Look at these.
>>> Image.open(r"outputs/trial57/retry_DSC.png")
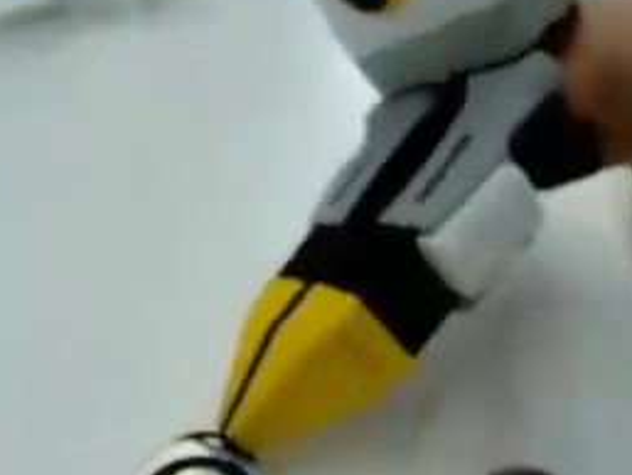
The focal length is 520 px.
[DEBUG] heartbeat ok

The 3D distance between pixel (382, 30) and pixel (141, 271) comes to fourteen centimetres.
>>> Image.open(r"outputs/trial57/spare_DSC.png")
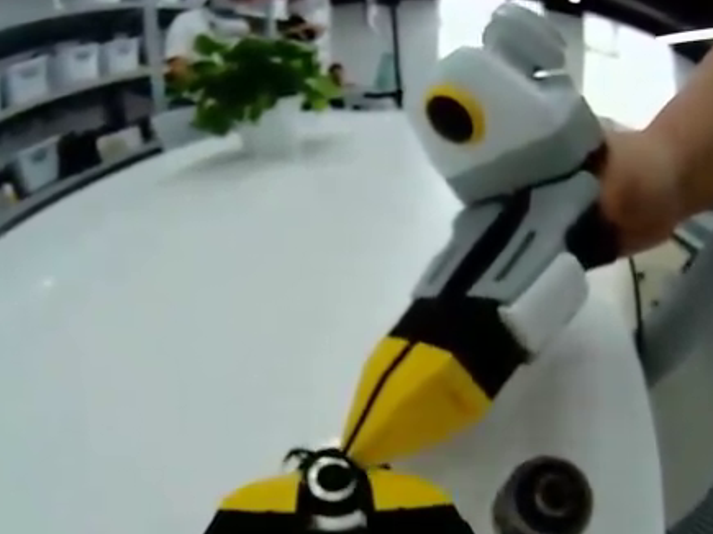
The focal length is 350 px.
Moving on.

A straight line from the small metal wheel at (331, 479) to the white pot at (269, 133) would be seventy-one centimetres long.
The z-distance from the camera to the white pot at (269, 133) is sixty-nine centimetres.
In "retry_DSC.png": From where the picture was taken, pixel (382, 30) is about fifteen centimetres away.
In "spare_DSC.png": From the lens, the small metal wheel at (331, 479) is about eleven centimetres away.
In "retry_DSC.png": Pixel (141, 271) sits twenty-one centimetres from the camera.
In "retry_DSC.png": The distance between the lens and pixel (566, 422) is seventeen centimetres.
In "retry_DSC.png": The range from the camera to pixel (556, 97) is thirteen centimetres.
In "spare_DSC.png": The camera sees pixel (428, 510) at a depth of seven centimetres.
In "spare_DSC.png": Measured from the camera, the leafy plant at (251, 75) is sixty centimetres away.
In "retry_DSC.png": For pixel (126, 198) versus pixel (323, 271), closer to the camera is pixel (323, 271).
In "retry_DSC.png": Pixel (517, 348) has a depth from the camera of twenty centimetres.
